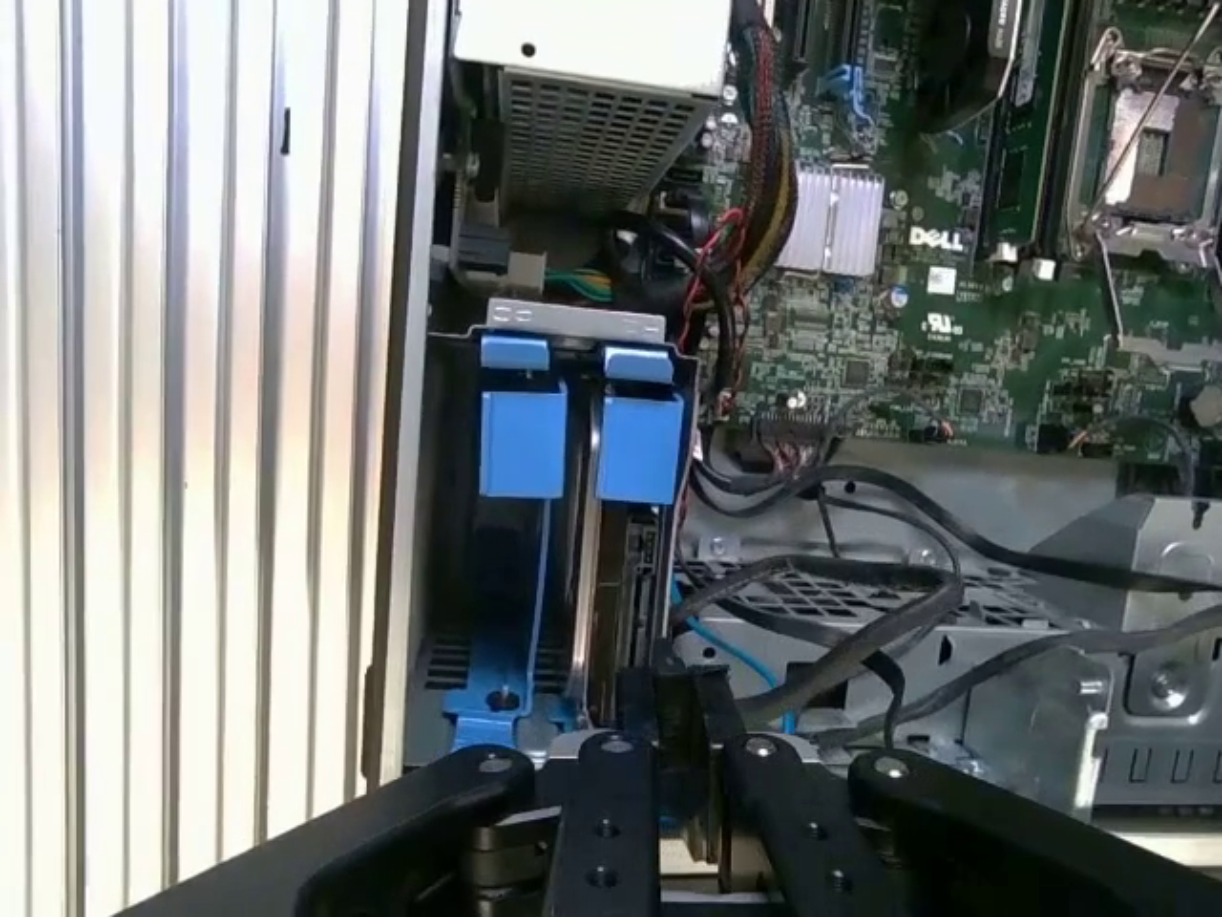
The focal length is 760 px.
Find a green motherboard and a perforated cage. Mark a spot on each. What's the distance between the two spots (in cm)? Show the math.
Green motherboard: pixel (1003, 342), depth ≈ 35.2 cm
Perforated cage: pixel (592, 148), depth ≈ 21.9 cm
Gap in the image plane ≈ 19.2 cm
Depth gap = 35.2 - 21.9 = 13.3 cm
Straight-line distance = sqrt(gap in the image plane^2 + depth gap^2) = sqrt(19.2^2 + 13.3^2) = 23.4 cm
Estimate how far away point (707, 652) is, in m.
0.258
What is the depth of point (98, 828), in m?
0.319
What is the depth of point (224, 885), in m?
0.076
